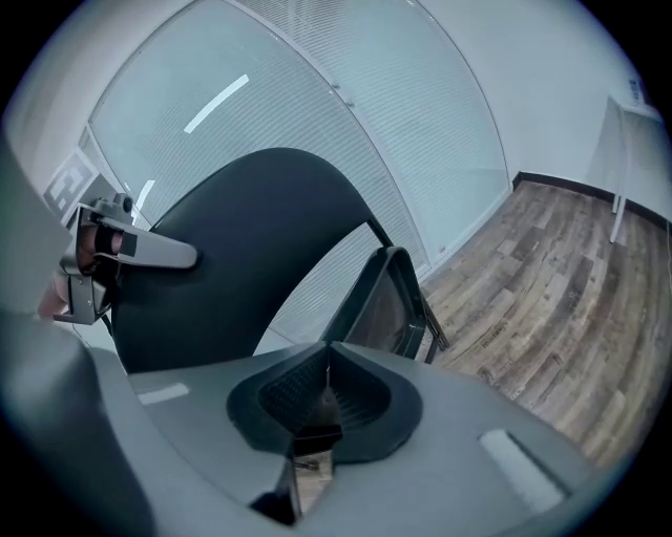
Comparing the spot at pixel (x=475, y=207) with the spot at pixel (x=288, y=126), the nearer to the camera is the spot at pixel (x=288, y=126).
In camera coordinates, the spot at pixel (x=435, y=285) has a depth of 36.2 inches.
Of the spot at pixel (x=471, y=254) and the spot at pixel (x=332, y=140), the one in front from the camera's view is the spot at pixel (x=332, y=140).
